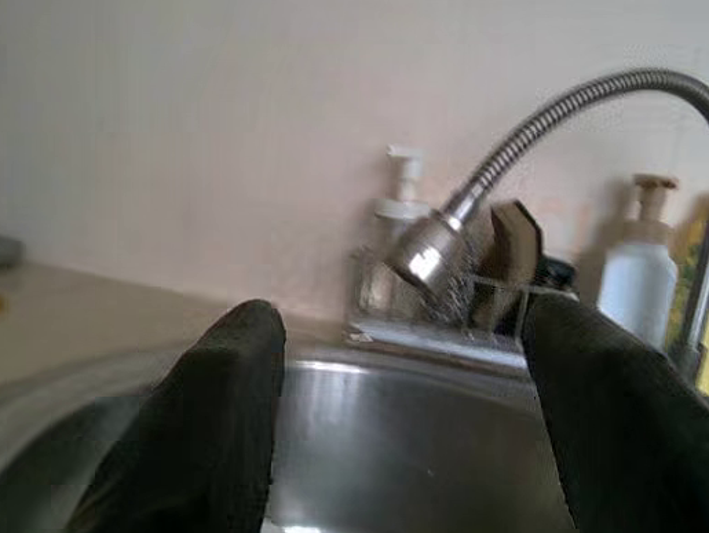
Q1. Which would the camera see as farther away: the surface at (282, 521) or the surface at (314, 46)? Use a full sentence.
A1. Checking the surface at (282, 521) against the surface at (314, 46), the farther from the camera turns out to be the surface at (314, 46).

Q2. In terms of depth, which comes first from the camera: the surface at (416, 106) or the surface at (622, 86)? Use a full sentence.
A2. Of the surface at (416, 106) and the surface at (622, 86), the one in front from the camera's view is the surface at (622, 86).

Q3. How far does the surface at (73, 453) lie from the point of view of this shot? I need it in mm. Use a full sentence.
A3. The estimated depth of the surface at (73, 453) from the camera is 330 mm.

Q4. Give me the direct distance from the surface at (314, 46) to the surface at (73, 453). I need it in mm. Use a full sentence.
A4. A straight line from the surface at (314, 46) to the surface at (73, 453) would be 424 mm long.

